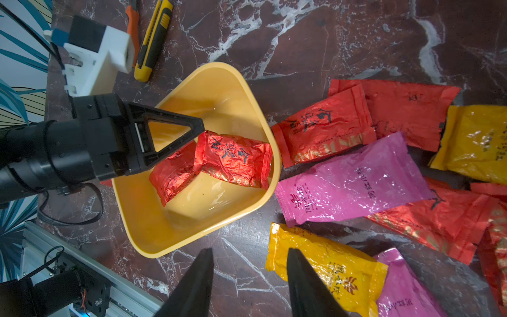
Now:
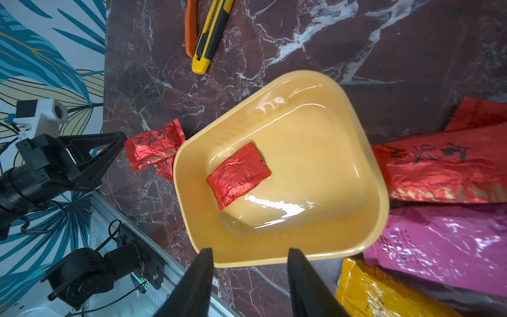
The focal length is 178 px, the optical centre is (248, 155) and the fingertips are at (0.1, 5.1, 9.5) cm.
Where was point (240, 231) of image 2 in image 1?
[185, 225]
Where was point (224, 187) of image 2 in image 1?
[164, 181]
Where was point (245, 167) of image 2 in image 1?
[184, 158]
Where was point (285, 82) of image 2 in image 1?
[200, 73]
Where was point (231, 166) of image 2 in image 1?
[170, 160]
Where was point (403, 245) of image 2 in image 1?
[306, 197]
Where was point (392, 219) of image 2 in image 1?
[297, 178]
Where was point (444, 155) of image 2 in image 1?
[319, 119]
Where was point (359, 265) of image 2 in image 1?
[282, 227]
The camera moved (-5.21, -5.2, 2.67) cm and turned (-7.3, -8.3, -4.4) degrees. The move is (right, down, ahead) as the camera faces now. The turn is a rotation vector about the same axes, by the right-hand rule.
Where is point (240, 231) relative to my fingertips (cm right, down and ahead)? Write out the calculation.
Match in image 1: (185, 225)
Lens distortion: small
Without the rotation = (185, 225) rotated by (7.3, 8.3, 4.4) degrees = (211, 194)
Shift in y = 194 − 231 = -37 px
Pixels from centre = 194 − 155 = 39 px
Depth = (focal length × move down − pixels from centre × move ahead) ÷ shift = (178 × (-5.2) − 39 × 2.67) ÷ (-37) = (-925.6 − 104.13) ÷ (-37) = -1029.73 ÷ (-37) = 27.8 cm
Right of the camera ≈ -1.3 cm
Down from the camera ≈ 11.0 cm
From the fingertips = (right, down, depth) − fingertips = (-1.3, 11.0, 27.8) − (0.1, 5.1, 9.5) = (-1.4, 5.9, 18.3) cm
Would closing now pinch that exact spot? no
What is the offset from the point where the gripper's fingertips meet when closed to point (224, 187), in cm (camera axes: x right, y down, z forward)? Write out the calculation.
Match in image 1: (164, 181)
Lens distortion: small
Without the rotation = (164, 181) rotated by (7.3, 8.3, 4.4) degrees = (193, 152)
Shift in y = 152 − 187 = -35 px
Pixels from centre = 152 − 155 = -3 px
Depth = (focal length × move down − pixels from centre × move ahead) ÷ shift = (178 × (-5.2) − (-3) × 2.67) ÷ (-35) = (-925.6 − (-8.01)) ÷ (-35) = -917.59 ÷ (-35) = 26.2 cm
Right of the camera ≈ -3.6 cm
Down from the camera ≈ 4.3 cm
From the fingertips = (right, down, depth) − fingertips = (-3.6, 4.3, 26.2) − (0.1, 5.1, 9.5) = (-3.7, -0.8, 16.7) cm
Would closing now pinch that exact spot? no
